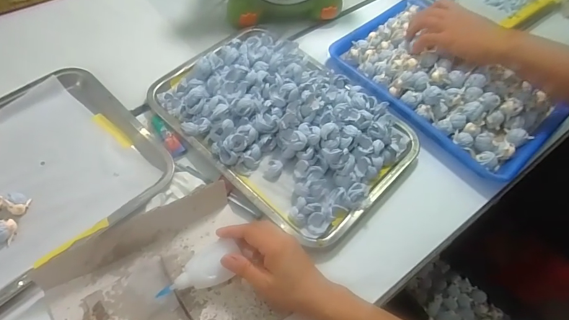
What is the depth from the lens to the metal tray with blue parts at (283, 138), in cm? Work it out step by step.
Edges: (203, 52), (371, 208)
Real size across the view ~ 32.9 cm
Size in the image = sqrt((371 - 203)**2 + (208 - 52)**2) = 229 px
Focal length ~ 380 px
Distance = focal length * real size / size in the image = 380 * 32.9 / 229 = 54.6 cm
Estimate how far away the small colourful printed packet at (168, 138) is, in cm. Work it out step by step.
Edges: (151, 115), (182, 155)
Real size across the view ~ 7.3 cm
Size in the image = sqrt((182 - 151)**2 + (155 - 115)**2) = 51 px
Distance = focal length * real size / size in the image = 380 * 7.3 / 51 = 54.4 cm
